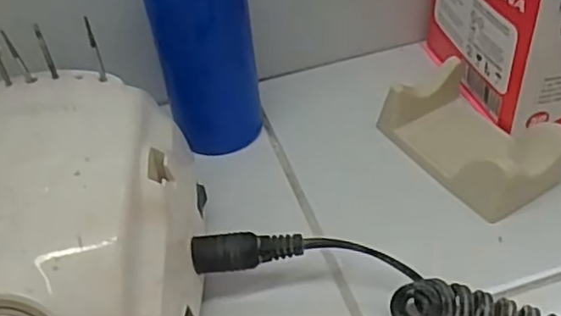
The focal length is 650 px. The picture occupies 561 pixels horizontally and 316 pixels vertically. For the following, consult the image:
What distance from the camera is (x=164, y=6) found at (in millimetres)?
306

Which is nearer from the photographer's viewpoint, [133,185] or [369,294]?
[133,185]

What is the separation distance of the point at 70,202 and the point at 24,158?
2.8cm

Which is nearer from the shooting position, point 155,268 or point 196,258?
point 155,268

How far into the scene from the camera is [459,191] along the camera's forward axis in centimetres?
31.6

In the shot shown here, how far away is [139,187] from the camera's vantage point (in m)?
0.242

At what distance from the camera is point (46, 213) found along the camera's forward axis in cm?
22.3

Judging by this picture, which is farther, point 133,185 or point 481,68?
point 481,68

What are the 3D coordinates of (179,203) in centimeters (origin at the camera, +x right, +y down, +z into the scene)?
(-4.2, 1.9, 26.4)

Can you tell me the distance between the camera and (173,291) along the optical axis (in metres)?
0.242

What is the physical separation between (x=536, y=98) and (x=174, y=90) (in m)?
0.184

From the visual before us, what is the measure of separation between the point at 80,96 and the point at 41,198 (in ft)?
0.194

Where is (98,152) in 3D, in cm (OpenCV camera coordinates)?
(-6.9, -0.2, 24.4)

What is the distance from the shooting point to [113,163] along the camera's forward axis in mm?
242

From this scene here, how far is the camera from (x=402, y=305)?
26.5 cm

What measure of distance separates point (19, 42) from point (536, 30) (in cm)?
29.2

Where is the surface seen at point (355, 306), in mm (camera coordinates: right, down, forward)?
(33, 65, 278)

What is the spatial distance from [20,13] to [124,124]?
18.5 centimetres

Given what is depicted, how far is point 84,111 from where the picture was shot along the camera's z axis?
0.854 feet

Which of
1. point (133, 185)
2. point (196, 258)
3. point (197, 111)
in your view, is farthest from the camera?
point (197, 111)

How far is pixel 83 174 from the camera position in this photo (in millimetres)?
234

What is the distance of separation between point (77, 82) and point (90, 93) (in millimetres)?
11

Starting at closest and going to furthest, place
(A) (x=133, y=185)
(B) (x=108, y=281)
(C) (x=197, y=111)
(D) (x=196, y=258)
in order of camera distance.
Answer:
(B) (x=108, y=281) < (A) (x=133, y=185) < (D) (x=196, y=258) < (C) (x=197, y=111)
